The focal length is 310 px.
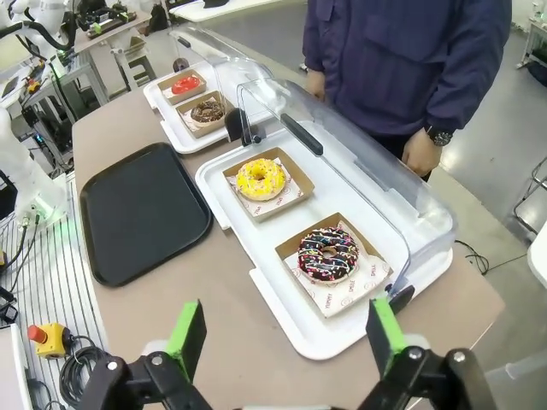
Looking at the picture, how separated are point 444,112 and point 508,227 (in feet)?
4.266

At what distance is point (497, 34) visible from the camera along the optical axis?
1.272 feet

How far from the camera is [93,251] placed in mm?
564

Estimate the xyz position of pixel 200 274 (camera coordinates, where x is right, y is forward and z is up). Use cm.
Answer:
(-12.5, 50.7, -10.7)

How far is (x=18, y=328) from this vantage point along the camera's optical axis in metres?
0.603

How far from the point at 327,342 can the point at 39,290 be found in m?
0.795

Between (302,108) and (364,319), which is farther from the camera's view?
(302,108)

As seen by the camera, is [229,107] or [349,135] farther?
[229,107]

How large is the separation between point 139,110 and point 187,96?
0.168m

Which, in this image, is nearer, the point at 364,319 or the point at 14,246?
the point at 364,319

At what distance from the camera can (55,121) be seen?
221.9 centimetres

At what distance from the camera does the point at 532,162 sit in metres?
1.628

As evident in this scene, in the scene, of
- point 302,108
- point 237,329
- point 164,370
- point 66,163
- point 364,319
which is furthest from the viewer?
point 66,163

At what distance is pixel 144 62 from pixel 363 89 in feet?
8.302

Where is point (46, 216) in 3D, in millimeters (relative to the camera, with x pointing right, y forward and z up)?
(-736, 808, -16)

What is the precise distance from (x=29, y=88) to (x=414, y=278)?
8.663 ft

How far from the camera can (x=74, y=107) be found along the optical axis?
2350 mm

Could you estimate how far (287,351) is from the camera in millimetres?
414

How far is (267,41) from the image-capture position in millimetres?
3166

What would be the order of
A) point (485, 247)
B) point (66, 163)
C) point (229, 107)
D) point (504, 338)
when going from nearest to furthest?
point (229, 107), point (504, 338), point (485, 247), point (66, 163)

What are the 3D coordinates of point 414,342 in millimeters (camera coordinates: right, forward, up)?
(51, 97, -48)

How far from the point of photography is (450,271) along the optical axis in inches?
17.65

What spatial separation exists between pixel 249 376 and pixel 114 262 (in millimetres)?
341
